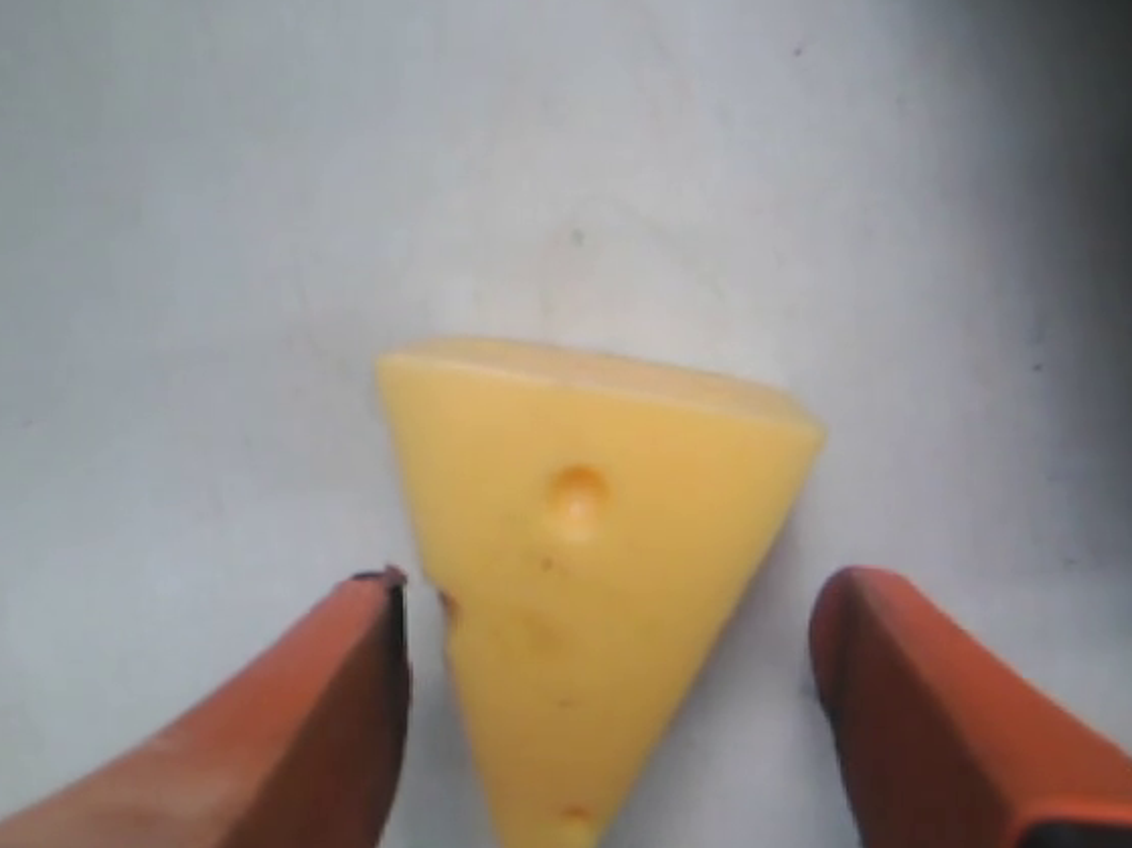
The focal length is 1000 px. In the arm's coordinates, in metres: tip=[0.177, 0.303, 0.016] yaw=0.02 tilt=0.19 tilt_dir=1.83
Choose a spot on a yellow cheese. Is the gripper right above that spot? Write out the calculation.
Yellow cheese: at (586, 581)
Where the gripper would land: (626, 641)
Error right in the image ~ -0.005 m
Error up in the image ~ 0.011 m
Image right, in the arm's axes = (cos(yaw), sin(yaw)) = (cos(0.02), sin(0.02)) = (1.000, 0.020)
Image up, in the arm's axes = (-sin(yaw), cos(yaw)) = (-0.020, 1.000)
Move = error right * image right + error up * image up = -0.005 * (1.000, 0.020) + 0.011 * (-0.020, 1.000) = (-0.005, 0.011) m
Target = tip + move = (0.177, 0.303) + (-0.005, 0.011) = (0.172, 0.314) m
Length of the move = sqrt((-0.005)**2 + 0.011**2) = 0.012 m
Lined up (within 0.02 m)? 0.012 < 0.02, so yes
